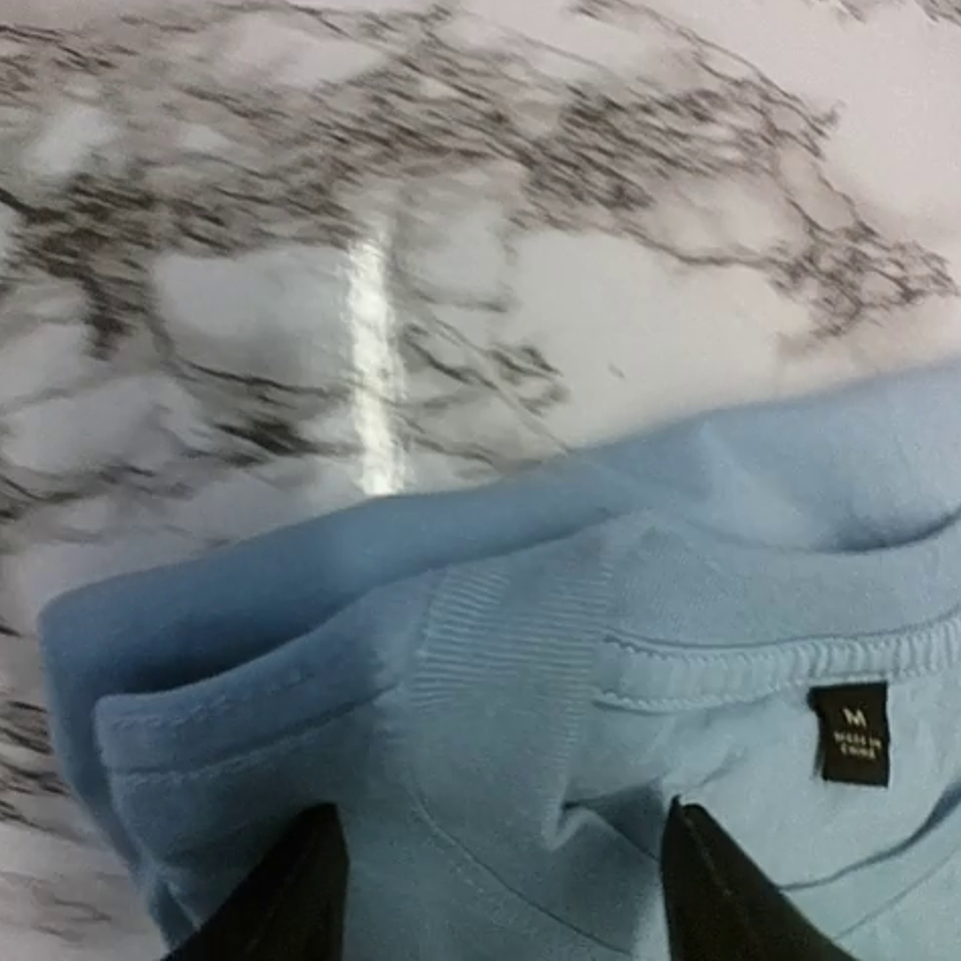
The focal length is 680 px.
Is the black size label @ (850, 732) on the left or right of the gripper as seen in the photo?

Right.

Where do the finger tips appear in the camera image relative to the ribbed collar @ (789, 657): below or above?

Below.

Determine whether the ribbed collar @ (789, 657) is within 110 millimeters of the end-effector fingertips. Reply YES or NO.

YES.

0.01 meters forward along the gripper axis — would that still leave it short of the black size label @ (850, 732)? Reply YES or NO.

YES.

